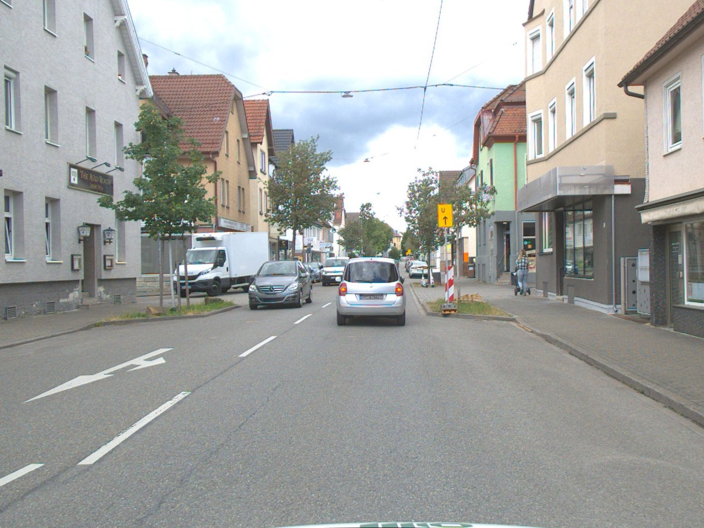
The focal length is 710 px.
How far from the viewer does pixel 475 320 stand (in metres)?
18.3

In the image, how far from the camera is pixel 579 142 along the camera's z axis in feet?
68.4

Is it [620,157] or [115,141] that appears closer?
[620,157]

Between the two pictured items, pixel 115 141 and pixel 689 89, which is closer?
pixel 689 89

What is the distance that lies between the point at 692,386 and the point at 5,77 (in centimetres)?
1857

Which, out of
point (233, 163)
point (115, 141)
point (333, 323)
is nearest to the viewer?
point (333, 323)

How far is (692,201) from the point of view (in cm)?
1224

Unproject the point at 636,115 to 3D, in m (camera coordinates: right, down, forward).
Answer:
(7.32, -3.64, 18.04)

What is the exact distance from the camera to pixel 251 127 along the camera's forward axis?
53333 millimetres

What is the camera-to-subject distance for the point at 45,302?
21301mm

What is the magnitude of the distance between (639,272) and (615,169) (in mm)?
2616

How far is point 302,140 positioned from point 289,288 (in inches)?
932

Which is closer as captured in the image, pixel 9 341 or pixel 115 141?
pixel 9 341

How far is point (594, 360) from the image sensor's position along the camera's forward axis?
35.6 feet

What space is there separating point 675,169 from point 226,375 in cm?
953

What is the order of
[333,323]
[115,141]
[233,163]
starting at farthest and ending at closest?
[233,163]
[115,141]
[333,323]

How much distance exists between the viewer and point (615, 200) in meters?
18.0

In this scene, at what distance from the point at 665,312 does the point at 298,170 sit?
103ft

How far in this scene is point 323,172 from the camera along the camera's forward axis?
146 feet

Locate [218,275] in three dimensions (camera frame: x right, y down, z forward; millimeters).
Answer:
(-6314, 513, 33887)

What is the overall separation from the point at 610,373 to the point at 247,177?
135 ft

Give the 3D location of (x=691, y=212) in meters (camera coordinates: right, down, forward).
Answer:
(6.05, -0.87, 12.45)

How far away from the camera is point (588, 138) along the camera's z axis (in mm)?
19714
